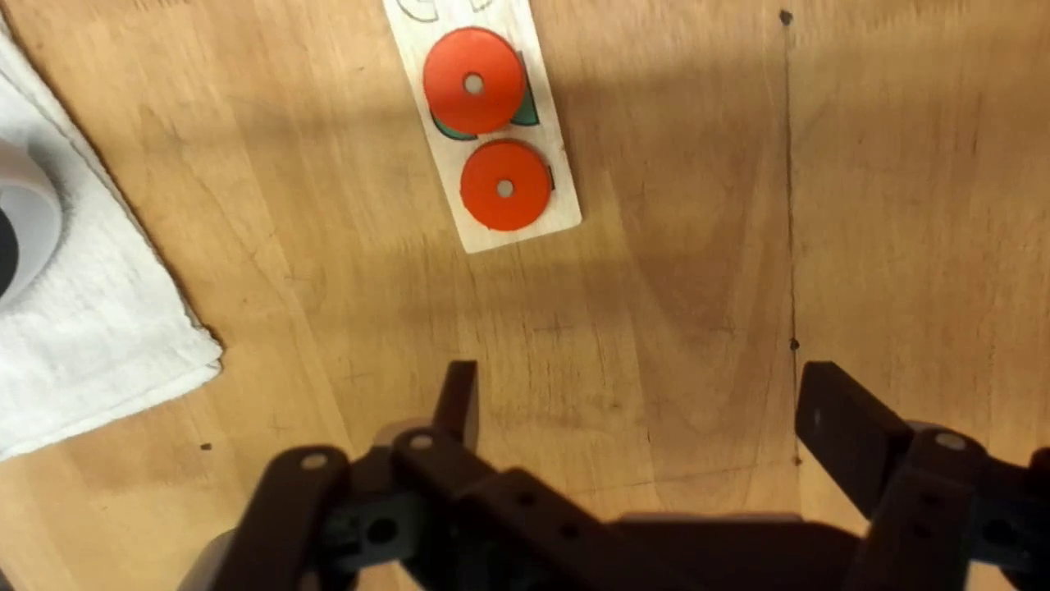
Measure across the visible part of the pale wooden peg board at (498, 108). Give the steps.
Actual size: about 5.3 cm
Edges: (424, 128), (551, 94)
Apparent size = sqrt((551 - 424)^2 + (128 - 94)^2) = 131 px
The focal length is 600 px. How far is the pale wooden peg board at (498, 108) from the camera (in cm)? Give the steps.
Distance from the camera = focal length * actual size / apparent size = 600 * 5.3 / 131 = 24.3 cm
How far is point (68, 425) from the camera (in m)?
0.302
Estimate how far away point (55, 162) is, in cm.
25.1
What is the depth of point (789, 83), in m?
0.248
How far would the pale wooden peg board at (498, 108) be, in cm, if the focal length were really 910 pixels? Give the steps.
Distance from the camera = focal length * actual size / apparent size = 910 * 5.3 / 131 = 36.8 cm
